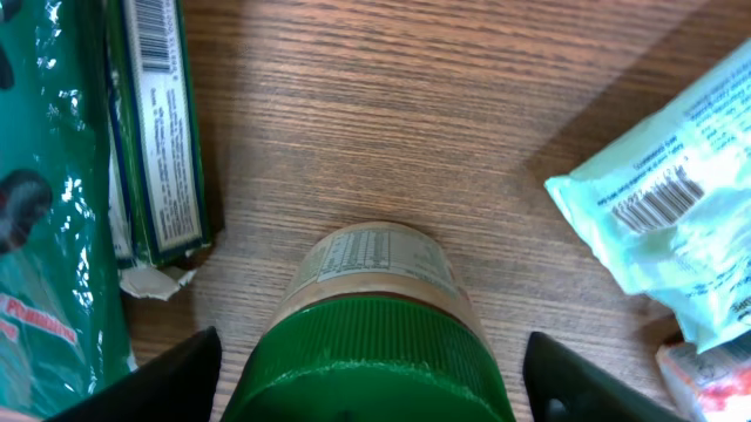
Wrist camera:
Prompt: If I stand where the camera is, which way do I move my hand to go from the green lid @ [369, 358] to the mint packet @ [653, 201], left or right?
Response: Right

Prompt: Of the green lid @ [369, 358] and the mint packet @ [653, 201], is the green lid @ [369, 358] the one that isn't nearer the camera?
Response: No

Prompt: If a cord tied at the lens exactly reached the mint packet @ [653, 201], would it be too short for the green lid @ [369, 358]?
Response: No

Prompt: Suppose two grippers wait at opposite side edges of the image. Which one, left or right, has the longer reach to the mint packet @ [653, 201]?
Response: Left

